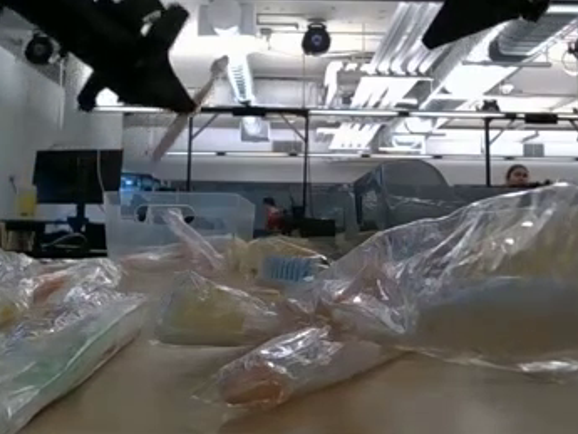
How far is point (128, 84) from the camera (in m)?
0.580
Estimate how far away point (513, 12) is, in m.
0.438
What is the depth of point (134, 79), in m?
0.583
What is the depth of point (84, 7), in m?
0.519
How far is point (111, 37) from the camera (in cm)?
53.2
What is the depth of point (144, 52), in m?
0.501
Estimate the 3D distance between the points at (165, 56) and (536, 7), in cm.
32.9
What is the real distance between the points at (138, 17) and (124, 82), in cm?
6.9
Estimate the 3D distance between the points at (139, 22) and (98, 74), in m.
0.068
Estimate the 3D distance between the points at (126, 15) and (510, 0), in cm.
35.6
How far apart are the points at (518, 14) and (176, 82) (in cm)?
33.8
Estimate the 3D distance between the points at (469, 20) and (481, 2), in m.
0.016
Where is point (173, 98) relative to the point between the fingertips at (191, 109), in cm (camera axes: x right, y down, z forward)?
-1.5, -0.8, -2.9
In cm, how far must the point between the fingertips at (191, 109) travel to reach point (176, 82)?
3.7
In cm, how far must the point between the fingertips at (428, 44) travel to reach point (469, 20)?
4.1
